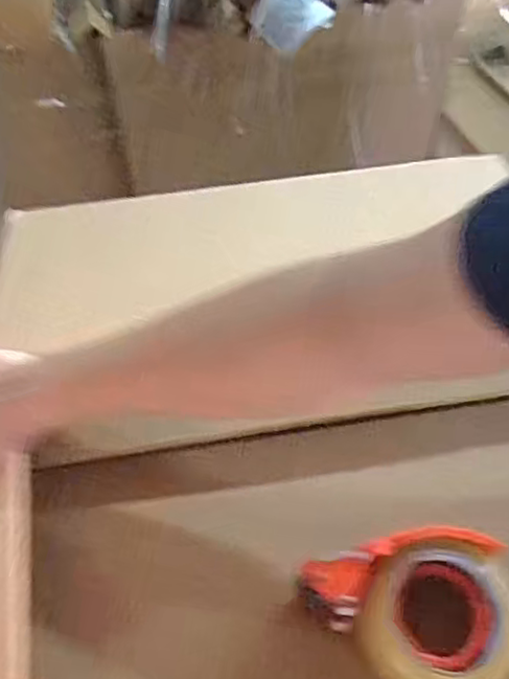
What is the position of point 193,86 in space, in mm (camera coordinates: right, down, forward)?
(-115, -483, 1330)

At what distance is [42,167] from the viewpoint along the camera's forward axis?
4.434ft

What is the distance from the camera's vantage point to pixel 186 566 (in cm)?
53.6

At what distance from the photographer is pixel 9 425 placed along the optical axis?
1.704 feet

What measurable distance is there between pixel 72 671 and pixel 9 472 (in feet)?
0.478

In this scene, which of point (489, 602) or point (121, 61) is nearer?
point (489, 602)

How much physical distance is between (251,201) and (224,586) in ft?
1.474

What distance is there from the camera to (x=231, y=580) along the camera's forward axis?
532mm

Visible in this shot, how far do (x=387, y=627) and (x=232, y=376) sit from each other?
0.200 meters

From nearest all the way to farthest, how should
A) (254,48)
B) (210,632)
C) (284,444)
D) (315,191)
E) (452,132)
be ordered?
(210,632)
(284,444)
(315,191)
(254,48)
(452,132)

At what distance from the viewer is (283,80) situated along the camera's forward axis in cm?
141.0

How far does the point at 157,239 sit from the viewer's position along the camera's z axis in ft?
2.770

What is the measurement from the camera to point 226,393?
0.513 meters

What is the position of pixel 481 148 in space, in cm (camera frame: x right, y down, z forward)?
(63.3, -53.5, 193.1)

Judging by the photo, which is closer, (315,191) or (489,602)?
(489,602)

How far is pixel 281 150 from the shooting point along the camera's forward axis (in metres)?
1.599

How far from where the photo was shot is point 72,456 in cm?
57.0

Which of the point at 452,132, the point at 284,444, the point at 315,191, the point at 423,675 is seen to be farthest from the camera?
the point at 452,132

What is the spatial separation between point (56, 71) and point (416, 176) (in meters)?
0.788

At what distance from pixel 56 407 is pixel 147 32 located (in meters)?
0.917

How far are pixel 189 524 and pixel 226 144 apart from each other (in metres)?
1.079

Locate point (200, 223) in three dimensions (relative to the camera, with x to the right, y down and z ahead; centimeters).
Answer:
(-6.4, -13.8, 83.2)
